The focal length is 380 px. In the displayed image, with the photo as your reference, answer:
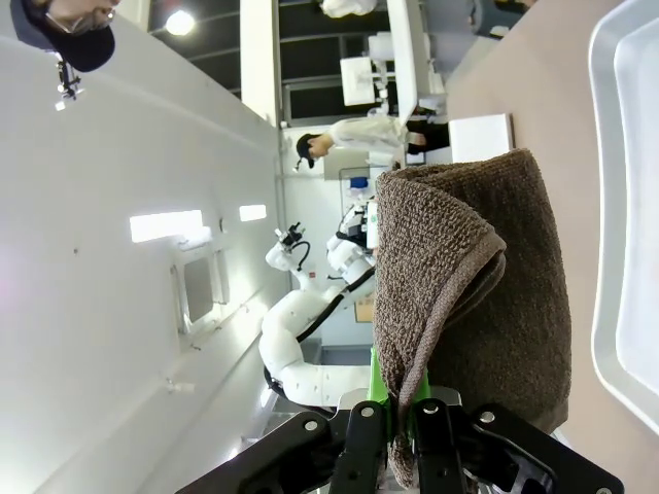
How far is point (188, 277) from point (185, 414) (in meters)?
1.123

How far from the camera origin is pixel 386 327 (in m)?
0.121

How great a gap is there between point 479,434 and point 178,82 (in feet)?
11.348

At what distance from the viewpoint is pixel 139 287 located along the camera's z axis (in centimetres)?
230.7

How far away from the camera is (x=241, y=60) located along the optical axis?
19.273 ft

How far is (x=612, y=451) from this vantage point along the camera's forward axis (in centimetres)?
27.1

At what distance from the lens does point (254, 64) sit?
230.92 inches

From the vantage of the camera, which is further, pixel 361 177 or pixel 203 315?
pixel 361 177

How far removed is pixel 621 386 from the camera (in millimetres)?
259

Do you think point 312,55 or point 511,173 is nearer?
point 511,173

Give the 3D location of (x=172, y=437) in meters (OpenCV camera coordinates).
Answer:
(-1.134, 1.342, 2.438)

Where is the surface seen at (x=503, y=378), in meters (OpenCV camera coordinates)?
(0.072, 0.048, 0.134)

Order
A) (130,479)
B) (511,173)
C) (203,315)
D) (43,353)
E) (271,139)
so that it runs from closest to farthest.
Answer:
(511,173) → (43,353) → (130,479) → (203,315) → (271,139)

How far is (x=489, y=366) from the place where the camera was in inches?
5.30

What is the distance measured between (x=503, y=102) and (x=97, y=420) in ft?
7.492

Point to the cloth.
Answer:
(483, 298)

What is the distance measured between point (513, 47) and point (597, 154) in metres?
0.275

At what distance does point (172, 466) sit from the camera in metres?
2.339
